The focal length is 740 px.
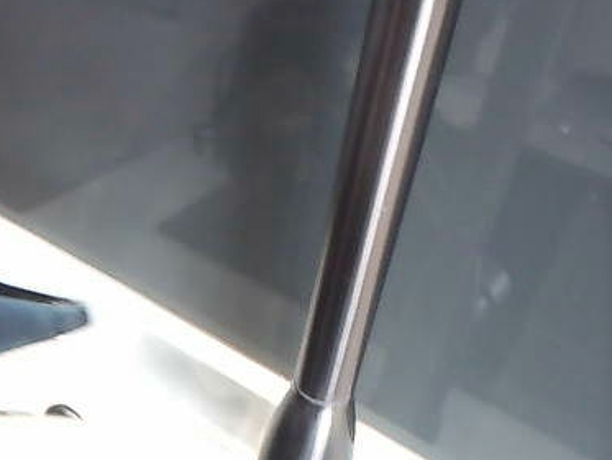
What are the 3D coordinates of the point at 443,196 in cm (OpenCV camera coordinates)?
(5.7, -1.4, 30.6)

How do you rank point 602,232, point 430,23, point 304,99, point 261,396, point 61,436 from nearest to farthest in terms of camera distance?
point 61,436 → point 430,23 → point 602,232 → point 304,99 → point 261,396

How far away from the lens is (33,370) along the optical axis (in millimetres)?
446

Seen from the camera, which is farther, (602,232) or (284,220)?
(284,220)

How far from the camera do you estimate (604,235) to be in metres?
0.276

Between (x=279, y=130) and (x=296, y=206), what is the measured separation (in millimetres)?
35

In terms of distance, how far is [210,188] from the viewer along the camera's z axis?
1.199 ft

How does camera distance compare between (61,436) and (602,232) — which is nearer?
(61,436)

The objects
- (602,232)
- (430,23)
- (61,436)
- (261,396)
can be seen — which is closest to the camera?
(61,436)

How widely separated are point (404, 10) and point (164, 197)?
8.56 inches

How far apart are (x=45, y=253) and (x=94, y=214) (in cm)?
6.5

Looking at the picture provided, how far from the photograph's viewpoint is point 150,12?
33.8 centimetres

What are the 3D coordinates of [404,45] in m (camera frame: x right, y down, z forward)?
(0.026, -0.049, 0.201)

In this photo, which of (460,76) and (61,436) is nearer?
(61,436)

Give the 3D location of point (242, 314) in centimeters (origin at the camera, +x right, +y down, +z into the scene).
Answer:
(-3.4, 4.5, 39.7)

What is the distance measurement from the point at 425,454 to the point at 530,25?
0.219 metres

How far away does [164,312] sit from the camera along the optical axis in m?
0.440

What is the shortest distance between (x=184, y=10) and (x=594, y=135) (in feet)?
0.580

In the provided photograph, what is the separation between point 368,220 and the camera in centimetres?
23.4

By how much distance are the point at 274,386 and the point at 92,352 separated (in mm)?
126

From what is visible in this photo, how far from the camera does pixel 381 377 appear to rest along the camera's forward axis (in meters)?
0.370

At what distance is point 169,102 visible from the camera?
0.354 meters

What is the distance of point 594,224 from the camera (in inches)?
10.87
